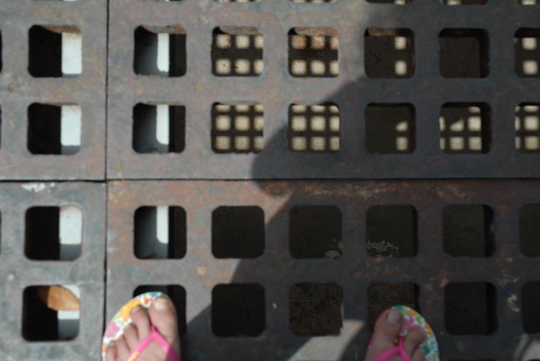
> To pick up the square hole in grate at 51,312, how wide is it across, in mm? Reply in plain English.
Side to side, the width of the square hole in grate at 51,312 is about 76 millimeters.
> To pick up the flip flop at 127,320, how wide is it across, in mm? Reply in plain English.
Side to side, the width of the flip flop at 127,320 is about 90 millimeters.
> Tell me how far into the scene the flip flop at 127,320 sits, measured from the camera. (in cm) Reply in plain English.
The camera is separated from the flip flop at 127,320 by 80.4 centimeters.
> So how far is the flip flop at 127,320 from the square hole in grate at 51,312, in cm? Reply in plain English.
As the crow flies, the flip flop at 127,320 to the square hole in grate at 51,312 is 10.4 centimeters.
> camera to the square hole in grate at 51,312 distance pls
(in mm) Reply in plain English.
The square hole in grate at 51,312 lies at roughly 835 millimeters from the camera.
